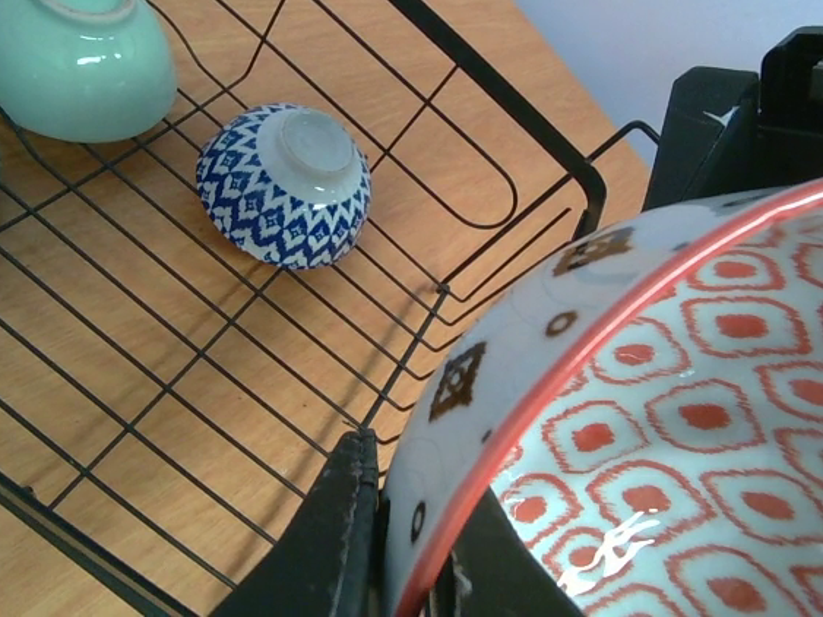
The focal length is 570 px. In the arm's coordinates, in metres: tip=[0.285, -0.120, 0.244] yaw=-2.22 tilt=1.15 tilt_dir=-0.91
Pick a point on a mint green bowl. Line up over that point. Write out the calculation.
Mint green bowl: at (59, 38)
Going straight down, the gripper lands at: (401, 464)
Offset right in the image ≈ -0.120 m
Offset up in the image ≈ 0.237 m
Image right, in the arm's axes = (cos(yaw), sin(yaw)) = (cos(-2.22), sin(-2.22)) = (-0.605, -0.797)
Image up, in the arm's axes = (-sin(yaw), cos(yaw)) = (0.797, -0.605)
Move = offset right × image right + offset up × image up = -0.120 × (-0.605, -0.797) + 0.237 × (0.797, -0.605) = (0.261, -0.048) m
New position = tip + move = (0.285, -0.120) + (0.261, -0.048) = (0.546, -0.168) m
Distance to move = √(0.261² + (-0.048)²) = 0.265 m
Lined up already (within 0.02 m)? 0.265 ≥ 0.02, so no
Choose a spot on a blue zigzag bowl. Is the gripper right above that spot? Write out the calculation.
Blue zigzag bowl: at (282, 174)
Going straight down, the gripper lands at: (401, 464)
Offset right in the image ≈ 0.010 m (as if seen from straight overhead; perspective puts the point's pixel left of the landing spot)
Offset up in the image ≈ 0.206 m
Image right, in the arm's axes = (cos(yaw), sin(yaw)) = (cos(-2.22), sin(-2.22)) = (-0.605, -0.797)
Image up, in the arm's axes = (-sin(yaw), cos(yaw)) = (0.797, -0.605)
Move = offset right × image right + offset up × image up = 0.010 × (-0.605, -0.797) + 0.206 × (0.797, -0.605) = (0.158, -0.133) m
New position = tip + move = (0.285, -0.120) + (0.158, -0.133) = (0.443, -0.253) m
Distance to move = √(0.158² + (-0.133)²) = 0.207 m
Lined up (within 0.02 m)? 0.207 ≥ 0.02, so no
